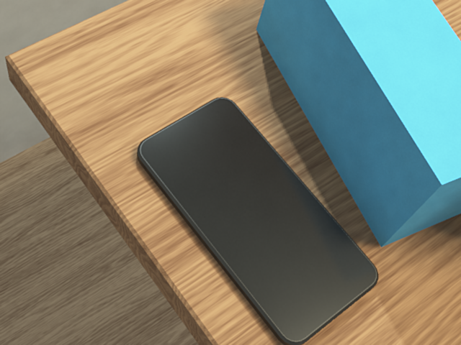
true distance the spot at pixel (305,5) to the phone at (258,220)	128 millimetres
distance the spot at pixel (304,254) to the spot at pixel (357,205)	53 millimetres
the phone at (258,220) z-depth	413 millimetres
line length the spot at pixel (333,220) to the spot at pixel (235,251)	63 millimetres
